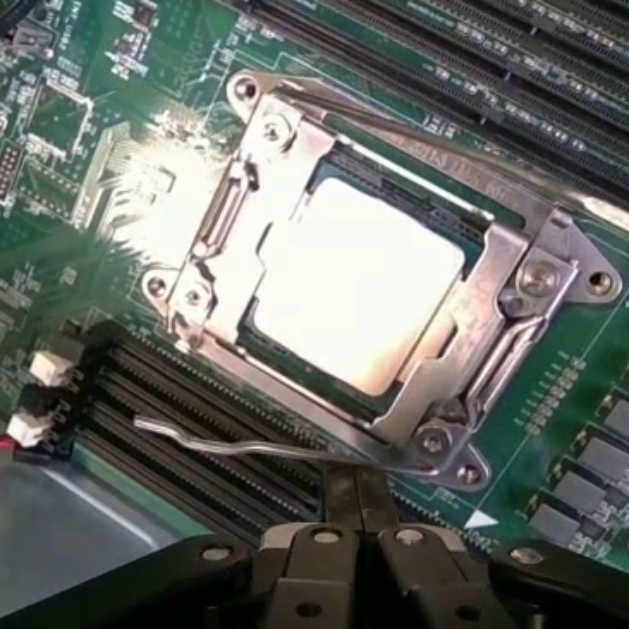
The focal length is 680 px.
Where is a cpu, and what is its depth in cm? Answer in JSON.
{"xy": [356, 277], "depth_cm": 15.9}
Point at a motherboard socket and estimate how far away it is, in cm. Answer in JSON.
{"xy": [238, 183], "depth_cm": 16.3}
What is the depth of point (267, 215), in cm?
16.3
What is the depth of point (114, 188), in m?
0.180
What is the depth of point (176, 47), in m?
0.167
